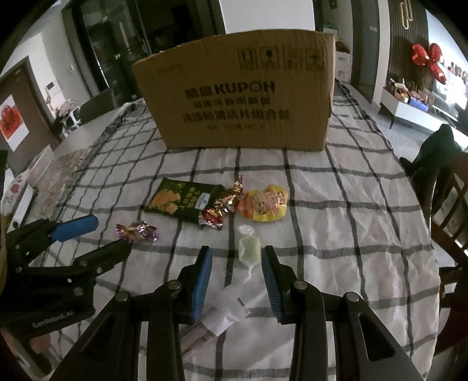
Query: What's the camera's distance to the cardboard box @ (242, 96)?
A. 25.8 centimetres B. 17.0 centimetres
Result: B
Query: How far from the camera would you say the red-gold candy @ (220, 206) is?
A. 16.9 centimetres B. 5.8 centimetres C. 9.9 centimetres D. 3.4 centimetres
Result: A
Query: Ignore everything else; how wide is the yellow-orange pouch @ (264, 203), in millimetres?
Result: 30 millimetres.
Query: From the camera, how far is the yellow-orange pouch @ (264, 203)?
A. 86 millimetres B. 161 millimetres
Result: B
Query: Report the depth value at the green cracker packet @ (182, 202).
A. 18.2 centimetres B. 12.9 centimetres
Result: A
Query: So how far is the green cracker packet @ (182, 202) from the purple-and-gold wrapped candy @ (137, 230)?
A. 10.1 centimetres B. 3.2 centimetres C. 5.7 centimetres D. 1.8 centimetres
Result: C
